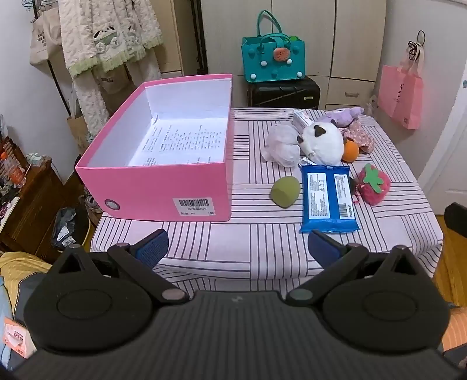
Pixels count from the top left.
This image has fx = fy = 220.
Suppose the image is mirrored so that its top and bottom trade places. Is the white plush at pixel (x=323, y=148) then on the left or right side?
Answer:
Right.
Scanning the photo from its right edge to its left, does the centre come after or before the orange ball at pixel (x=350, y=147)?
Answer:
After.
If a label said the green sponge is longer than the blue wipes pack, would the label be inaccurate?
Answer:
Yes.
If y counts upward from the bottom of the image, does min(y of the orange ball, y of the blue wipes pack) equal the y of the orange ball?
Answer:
No.
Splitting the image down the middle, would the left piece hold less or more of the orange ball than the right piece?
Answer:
Less.
